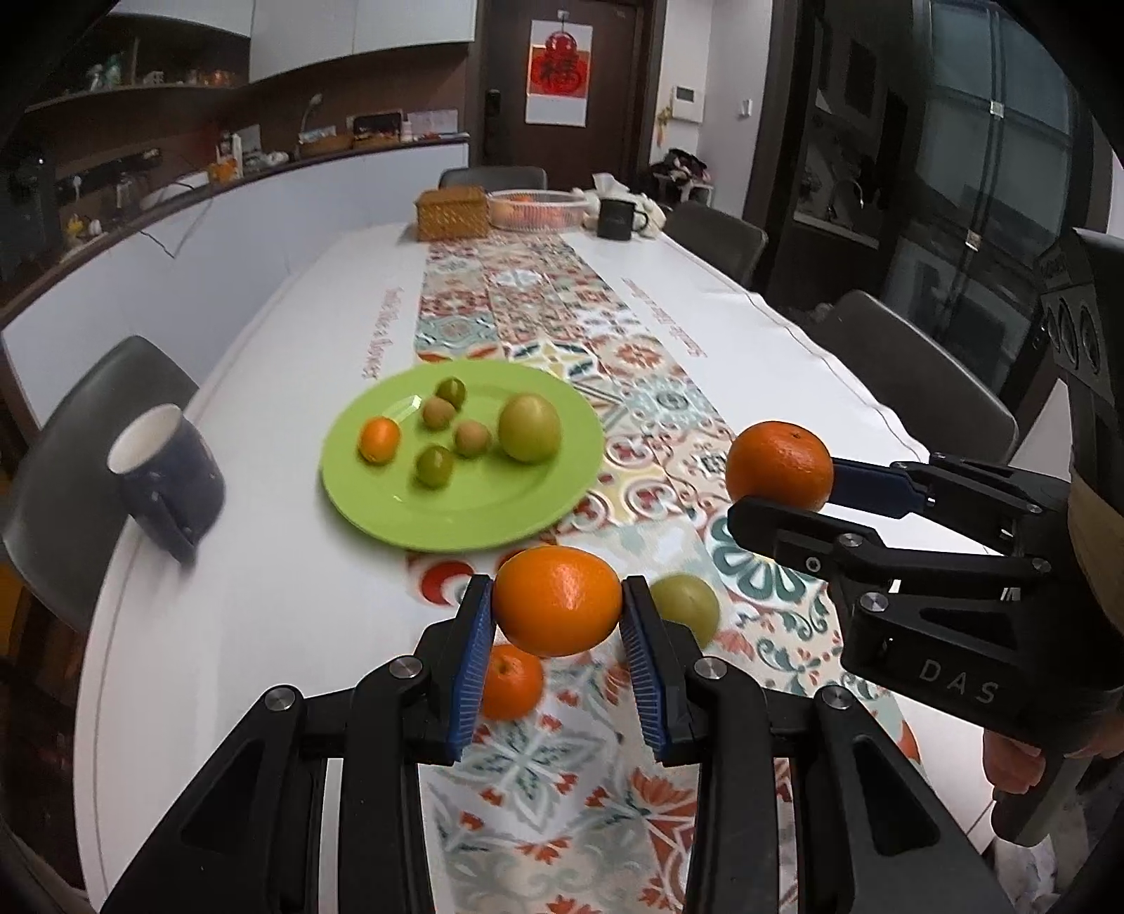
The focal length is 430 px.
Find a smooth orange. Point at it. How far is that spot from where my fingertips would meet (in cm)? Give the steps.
Where the fingertips would meet: pixel (556, 590), depth ≈ 13.1 cm
Smooth orange: pixel (556, 597), depth ≈ 10.3 cm
Forward = object depth - fingertip depth = 10.3 - 13.1 = -2.8 cm
Right of the fingertips ≈ 0.0 cm
Down from the fingertips ≈ -0.5 cm
Total distance = √(forward² + right² + down²) = √((-2.8)² + 0.0² + (-0.5)²) = 2.8 cm
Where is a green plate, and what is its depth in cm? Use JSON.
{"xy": [497, 499], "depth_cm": 29.7}
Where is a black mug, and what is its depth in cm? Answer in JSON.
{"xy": [618, 214], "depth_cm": 83.4}
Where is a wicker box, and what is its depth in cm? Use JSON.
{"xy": [450, 211], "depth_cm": 77.5}
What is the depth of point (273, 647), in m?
0.206
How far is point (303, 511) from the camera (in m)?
0.282
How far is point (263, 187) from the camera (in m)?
1.145
